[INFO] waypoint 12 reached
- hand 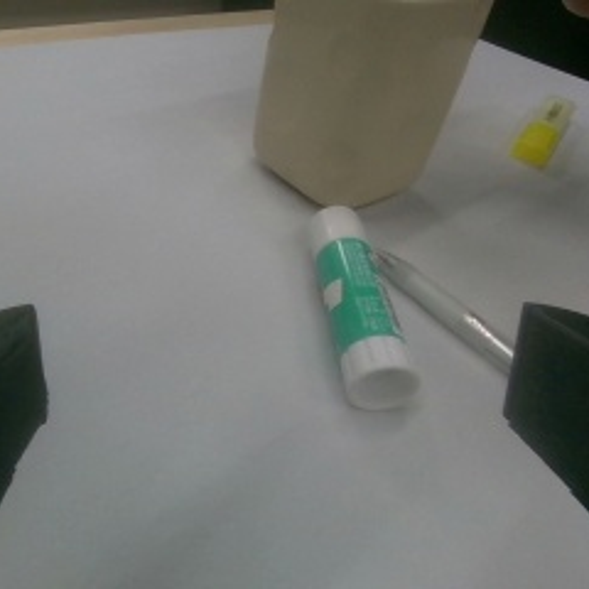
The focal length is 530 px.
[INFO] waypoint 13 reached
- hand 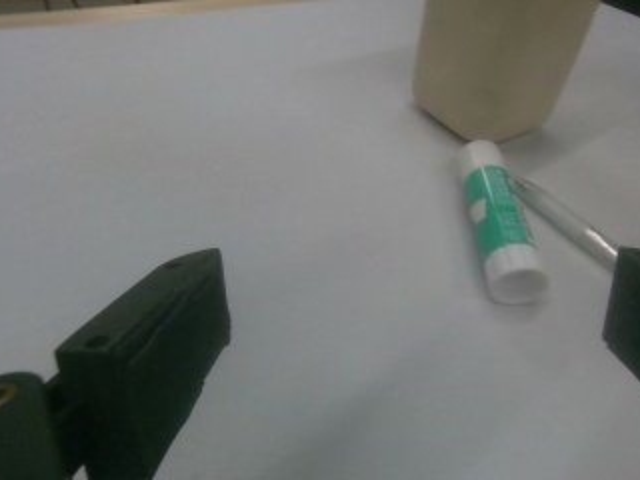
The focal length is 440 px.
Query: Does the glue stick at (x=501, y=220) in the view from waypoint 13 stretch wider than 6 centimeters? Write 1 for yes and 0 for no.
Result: 0
